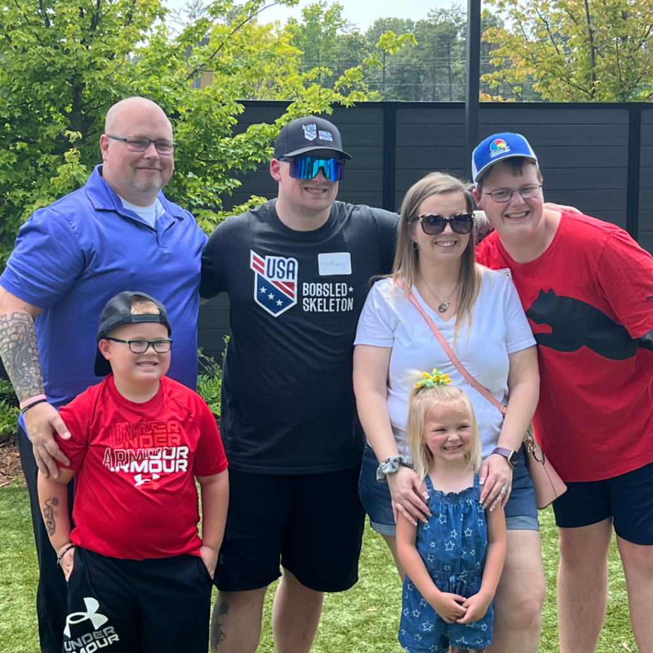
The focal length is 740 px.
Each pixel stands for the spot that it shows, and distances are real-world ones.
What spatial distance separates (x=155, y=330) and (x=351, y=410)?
84cm

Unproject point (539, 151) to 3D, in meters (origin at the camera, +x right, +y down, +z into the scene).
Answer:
(2.73, -2.24, 9.53)

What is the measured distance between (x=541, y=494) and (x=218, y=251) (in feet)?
4.91

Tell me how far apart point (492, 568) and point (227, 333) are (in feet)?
21.1

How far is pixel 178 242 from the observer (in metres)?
2.80

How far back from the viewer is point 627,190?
382 inches

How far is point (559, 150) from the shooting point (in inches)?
376

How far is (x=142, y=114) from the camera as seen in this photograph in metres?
2.76

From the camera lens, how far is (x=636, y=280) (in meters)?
2.59

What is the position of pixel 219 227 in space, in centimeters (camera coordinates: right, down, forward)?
(-42, -39, 293)

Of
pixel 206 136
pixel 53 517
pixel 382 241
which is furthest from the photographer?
pixel 206 136

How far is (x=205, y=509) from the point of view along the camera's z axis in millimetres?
2570

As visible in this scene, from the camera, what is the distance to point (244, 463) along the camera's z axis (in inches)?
111

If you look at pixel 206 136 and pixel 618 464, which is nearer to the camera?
pixel 618 464

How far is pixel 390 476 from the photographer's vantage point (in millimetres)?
2473

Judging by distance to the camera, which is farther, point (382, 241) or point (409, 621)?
point (382, 241)

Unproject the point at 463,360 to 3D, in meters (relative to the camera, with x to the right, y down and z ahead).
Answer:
(0.46, 0.12, 2.51)

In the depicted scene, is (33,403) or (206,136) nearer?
(33,403)

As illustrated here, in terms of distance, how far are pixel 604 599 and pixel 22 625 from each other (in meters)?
2.76

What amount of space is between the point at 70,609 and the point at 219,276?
1.29 m

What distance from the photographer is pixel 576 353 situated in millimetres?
2682

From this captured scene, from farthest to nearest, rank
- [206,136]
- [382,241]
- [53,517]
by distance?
[206,136]
[382,241]
[53,517]

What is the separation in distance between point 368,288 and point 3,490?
4052 millimetres
